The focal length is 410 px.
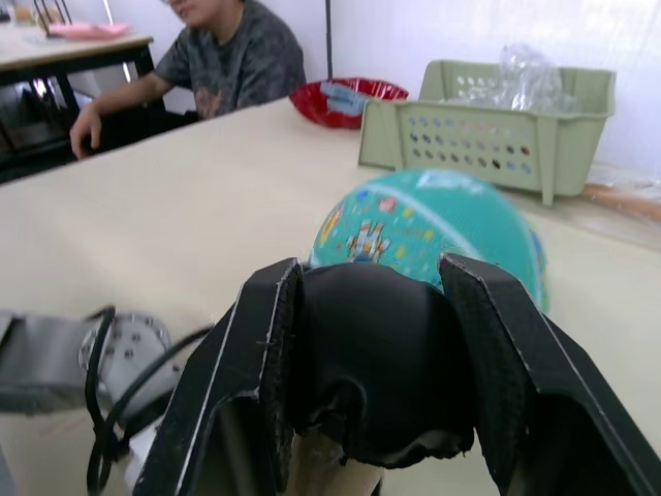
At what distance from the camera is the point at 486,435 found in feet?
0.222

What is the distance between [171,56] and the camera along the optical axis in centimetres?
131.6

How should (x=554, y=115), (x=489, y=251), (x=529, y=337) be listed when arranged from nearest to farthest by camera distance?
(x=529, y=337)
(x=489, y=251)
(x=554, y=115)

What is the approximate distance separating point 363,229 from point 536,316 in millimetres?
194

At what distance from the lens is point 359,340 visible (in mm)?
74

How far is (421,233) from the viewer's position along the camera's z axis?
23.8cm

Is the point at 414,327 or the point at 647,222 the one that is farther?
the point at 647,222

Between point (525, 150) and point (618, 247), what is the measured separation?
0.508ft

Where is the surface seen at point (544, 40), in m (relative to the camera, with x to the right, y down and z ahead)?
(0.375, -0.354, 0.690)

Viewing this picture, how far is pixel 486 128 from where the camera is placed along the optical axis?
0.513m

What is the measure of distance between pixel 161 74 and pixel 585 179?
4.278 ft

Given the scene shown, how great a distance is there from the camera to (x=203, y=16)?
3.693 ft

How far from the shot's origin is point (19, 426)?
315 millimetres

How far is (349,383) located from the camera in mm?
70

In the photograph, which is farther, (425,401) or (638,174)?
(638,174)

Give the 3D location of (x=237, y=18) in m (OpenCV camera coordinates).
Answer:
(-0.269, -0.662, 1.169)

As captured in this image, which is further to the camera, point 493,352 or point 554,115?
point 554,115

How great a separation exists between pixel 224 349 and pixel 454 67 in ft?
2.532

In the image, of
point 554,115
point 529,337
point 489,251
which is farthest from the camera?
point 554,115

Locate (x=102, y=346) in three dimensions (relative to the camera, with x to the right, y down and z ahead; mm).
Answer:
(-151, 68, 268)

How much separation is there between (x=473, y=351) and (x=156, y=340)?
26.0cm

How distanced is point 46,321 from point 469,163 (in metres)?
0.498

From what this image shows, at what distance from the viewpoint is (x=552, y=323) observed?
0.063 meters
